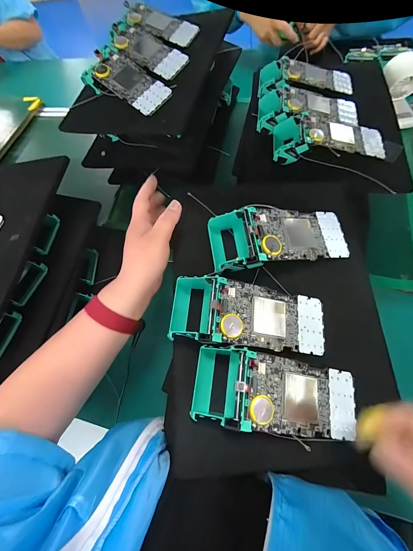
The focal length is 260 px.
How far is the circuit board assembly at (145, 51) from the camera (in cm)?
47.1
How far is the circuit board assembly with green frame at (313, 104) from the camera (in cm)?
46.0
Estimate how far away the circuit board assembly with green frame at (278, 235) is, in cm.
32.6
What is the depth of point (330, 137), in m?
0.406
